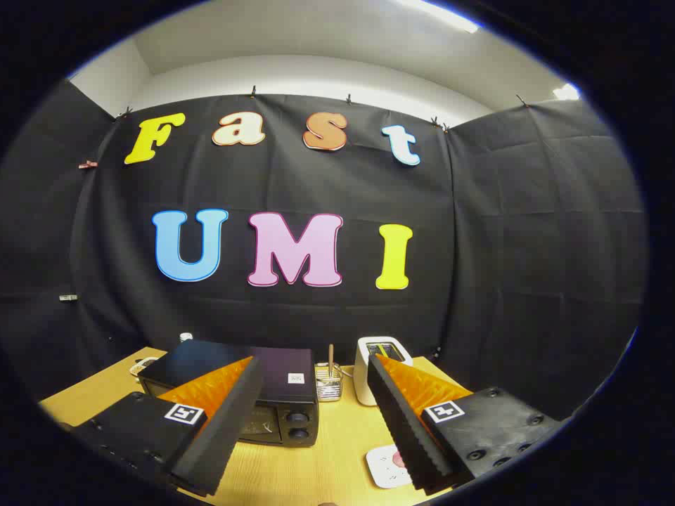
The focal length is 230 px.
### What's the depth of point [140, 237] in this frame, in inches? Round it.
27

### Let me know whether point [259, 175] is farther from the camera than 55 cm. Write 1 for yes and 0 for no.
1

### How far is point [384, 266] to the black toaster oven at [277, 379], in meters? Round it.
0.69

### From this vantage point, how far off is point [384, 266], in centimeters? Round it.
93

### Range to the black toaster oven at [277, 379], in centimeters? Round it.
33

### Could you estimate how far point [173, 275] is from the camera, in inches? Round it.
28

